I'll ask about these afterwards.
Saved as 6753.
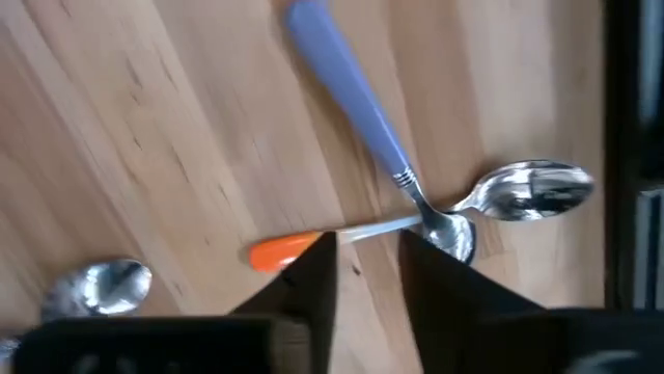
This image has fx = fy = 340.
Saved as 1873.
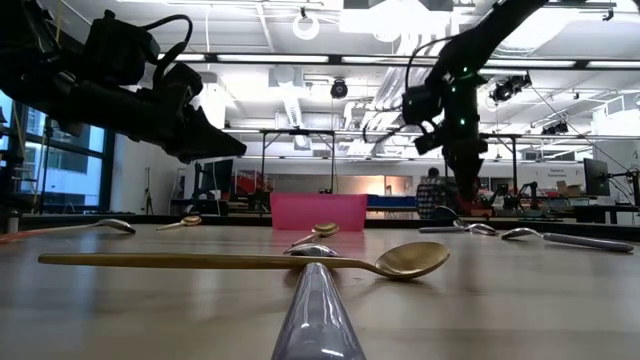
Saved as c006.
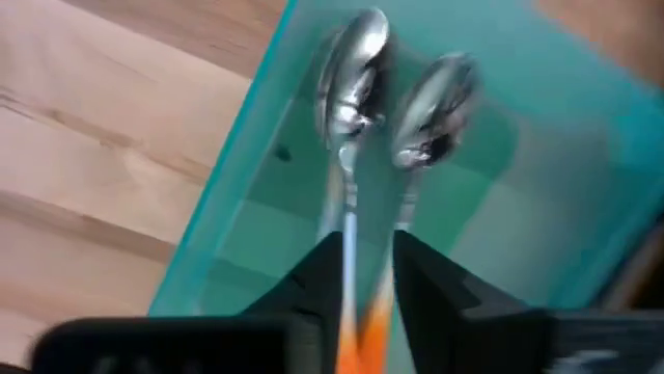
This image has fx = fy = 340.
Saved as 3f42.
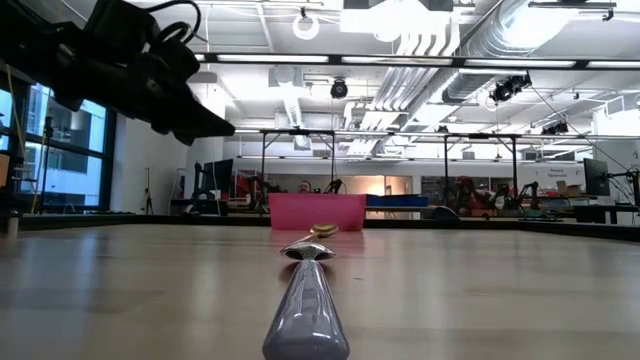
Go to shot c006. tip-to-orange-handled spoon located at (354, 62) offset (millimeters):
4 to the left, 55 up, 52 forward
